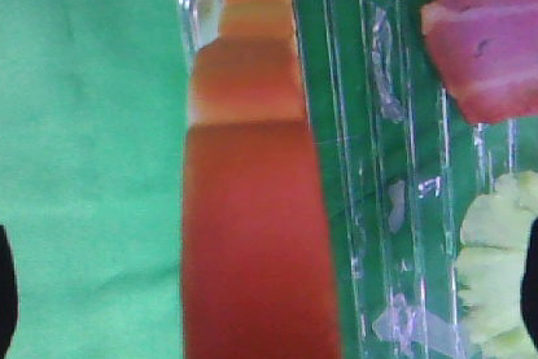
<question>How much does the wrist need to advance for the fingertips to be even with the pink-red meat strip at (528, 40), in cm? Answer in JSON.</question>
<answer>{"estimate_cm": 8.8}</answer>
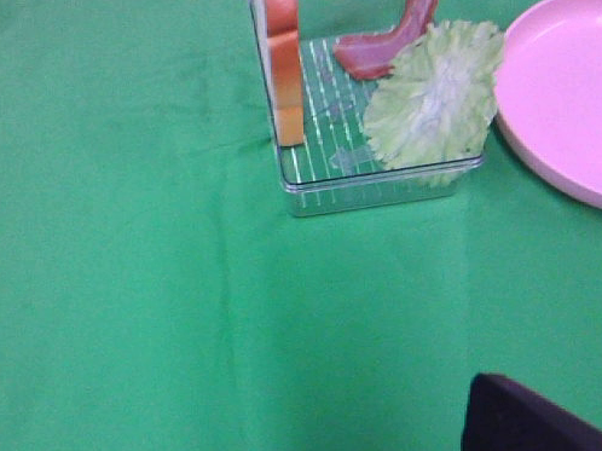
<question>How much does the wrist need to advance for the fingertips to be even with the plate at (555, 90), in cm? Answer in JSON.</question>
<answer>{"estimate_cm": 36.3}</answer>
